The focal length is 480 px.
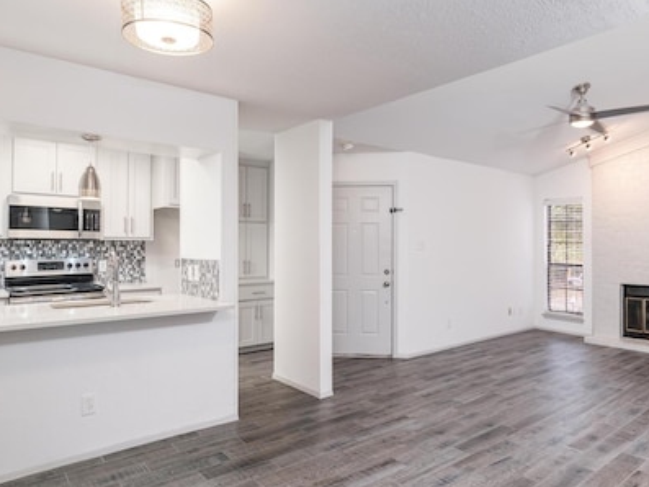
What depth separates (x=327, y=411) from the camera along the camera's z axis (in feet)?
12.6

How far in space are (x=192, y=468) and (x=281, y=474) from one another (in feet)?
1.80

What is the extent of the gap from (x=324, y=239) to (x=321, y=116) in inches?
40.5

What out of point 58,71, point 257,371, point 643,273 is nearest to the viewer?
point 58,71

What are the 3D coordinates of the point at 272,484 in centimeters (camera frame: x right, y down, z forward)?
(-28, 133, 270)

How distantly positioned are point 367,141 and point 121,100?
2.67 meters

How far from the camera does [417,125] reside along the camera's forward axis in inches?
193

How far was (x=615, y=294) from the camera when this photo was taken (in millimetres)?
6237

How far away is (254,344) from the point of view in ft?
19.7

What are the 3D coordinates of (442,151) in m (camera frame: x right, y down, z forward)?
(1.45, -1.13, 5.81)

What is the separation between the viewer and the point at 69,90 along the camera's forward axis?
9.71 feet

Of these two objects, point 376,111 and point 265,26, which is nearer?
point 265,26

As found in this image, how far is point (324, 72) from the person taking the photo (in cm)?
300

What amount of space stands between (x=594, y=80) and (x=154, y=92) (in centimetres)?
371

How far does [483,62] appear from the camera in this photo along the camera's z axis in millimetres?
2823

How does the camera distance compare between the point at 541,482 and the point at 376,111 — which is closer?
the point at 541,482

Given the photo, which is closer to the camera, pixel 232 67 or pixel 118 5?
pixel 118 5

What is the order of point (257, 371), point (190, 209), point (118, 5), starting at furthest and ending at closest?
point (257, 371), point (190, 209), point (118, 5)

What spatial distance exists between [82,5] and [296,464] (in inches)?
105

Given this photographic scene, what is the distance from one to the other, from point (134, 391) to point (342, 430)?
1.42 meters

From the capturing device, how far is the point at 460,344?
6.20m

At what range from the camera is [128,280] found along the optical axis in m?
5.47

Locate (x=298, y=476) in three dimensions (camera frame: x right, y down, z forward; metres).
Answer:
(-0.14, 1.33, 2.78)
